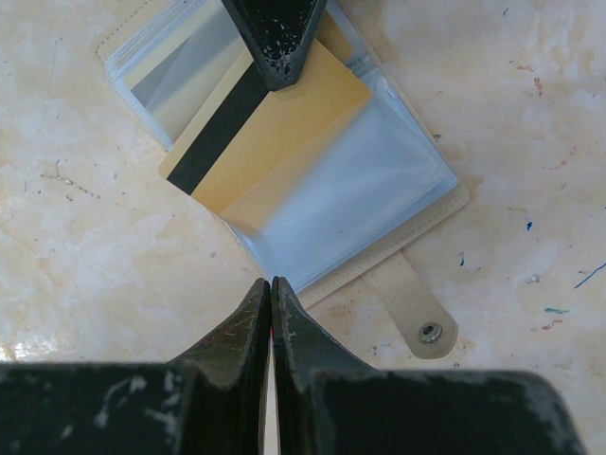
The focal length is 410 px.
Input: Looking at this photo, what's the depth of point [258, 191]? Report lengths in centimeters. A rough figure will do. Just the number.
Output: 19
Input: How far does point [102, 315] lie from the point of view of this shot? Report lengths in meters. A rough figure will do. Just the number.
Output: 0.21
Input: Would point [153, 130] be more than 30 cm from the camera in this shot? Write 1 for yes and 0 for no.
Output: 0
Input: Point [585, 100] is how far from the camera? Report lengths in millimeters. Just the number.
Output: 186
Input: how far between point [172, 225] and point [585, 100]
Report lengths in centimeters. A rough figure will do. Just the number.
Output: 20
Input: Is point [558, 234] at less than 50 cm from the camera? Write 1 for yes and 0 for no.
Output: 1
